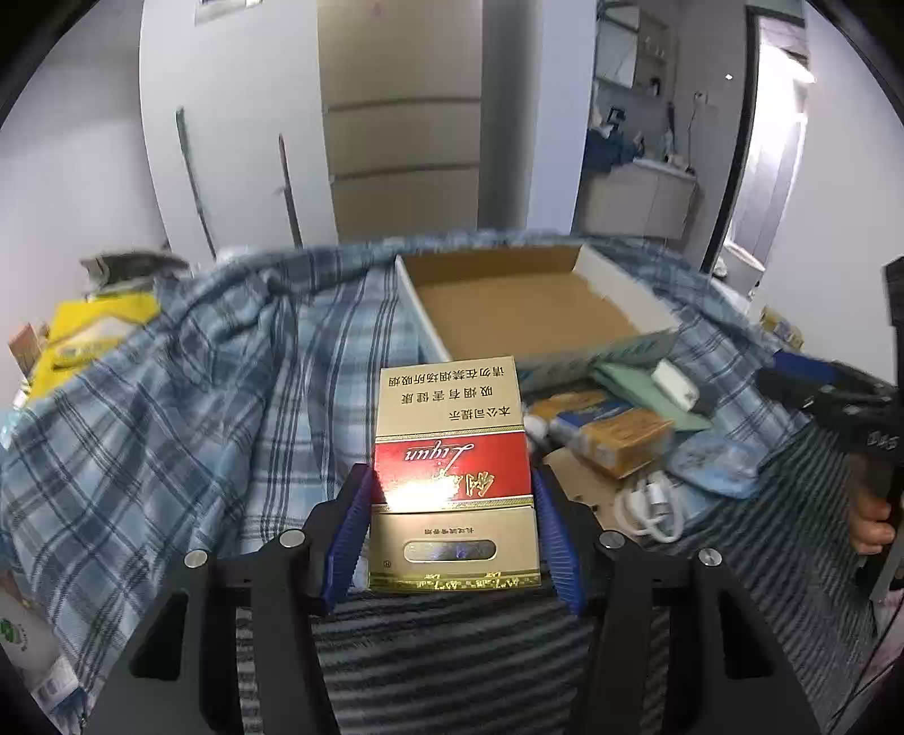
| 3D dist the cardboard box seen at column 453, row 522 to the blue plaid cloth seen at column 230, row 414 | 20 cm |
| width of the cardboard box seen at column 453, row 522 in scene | 5 cm |
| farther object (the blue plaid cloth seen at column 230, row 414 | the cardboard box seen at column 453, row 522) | The blue plaid cloth |
